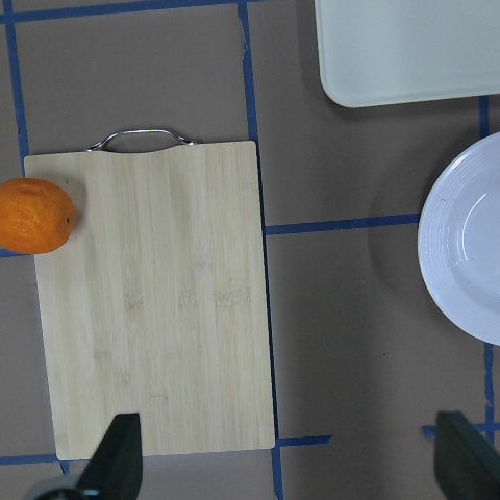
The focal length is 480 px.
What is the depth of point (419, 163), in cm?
50.8
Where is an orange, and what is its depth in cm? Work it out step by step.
Position in the image: (31, 213)
Opposite edges: (30, 178), (30, 253)
Apparent span = 253 − 178 = 75 px
Real span ≈ 7.0 cm
Distance = focal length × real span ÷ apparent span = 480 × 7.0 ÷ 75 = 44.8 cm
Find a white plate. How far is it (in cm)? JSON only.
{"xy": [497, 236], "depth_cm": 51.1}
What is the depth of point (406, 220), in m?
0.515
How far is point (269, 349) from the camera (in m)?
0.529
